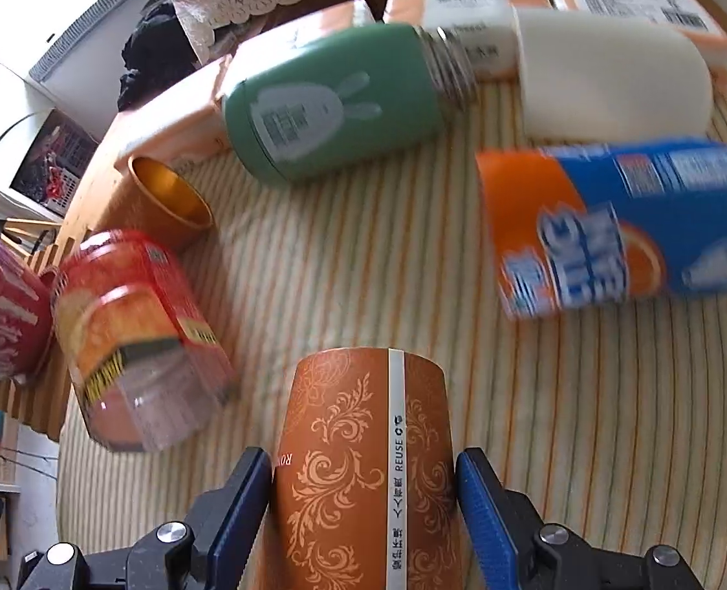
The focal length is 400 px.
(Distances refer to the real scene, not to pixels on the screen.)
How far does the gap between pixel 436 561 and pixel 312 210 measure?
192 millimetres

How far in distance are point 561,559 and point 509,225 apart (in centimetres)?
9.3

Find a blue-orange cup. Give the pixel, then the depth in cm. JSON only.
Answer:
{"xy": [631, 226], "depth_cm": 10.6}

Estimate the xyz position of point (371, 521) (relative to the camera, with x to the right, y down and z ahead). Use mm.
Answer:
(2, 56, 87)

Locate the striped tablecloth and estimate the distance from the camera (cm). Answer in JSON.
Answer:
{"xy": [651, 420], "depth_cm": 12.8}

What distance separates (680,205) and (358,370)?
12.0cm

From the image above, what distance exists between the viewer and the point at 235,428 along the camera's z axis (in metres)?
0.194

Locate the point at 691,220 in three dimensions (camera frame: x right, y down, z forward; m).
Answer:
(0.108, -0.029, 0.097)

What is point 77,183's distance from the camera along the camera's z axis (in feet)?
6.282

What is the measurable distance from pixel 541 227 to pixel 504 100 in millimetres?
144

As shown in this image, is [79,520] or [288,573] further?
[79,520]

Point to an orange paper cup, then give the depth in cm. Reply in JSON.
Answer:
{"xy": [359, 498], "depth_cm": 9.1}

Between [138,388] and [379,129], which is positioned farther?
[379,129]

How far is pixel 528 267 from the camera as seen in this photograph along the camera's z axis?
0.118 m

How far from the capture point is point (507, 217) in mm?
116

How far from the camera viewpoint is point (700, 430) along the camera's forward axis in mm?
117

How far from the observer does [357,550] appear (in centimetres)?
8.3

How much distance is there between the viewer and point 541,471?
13.8 centimetres

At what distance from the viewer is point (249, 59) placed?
0.829 feet

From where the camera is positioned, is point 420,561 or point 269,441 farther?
point 269,441
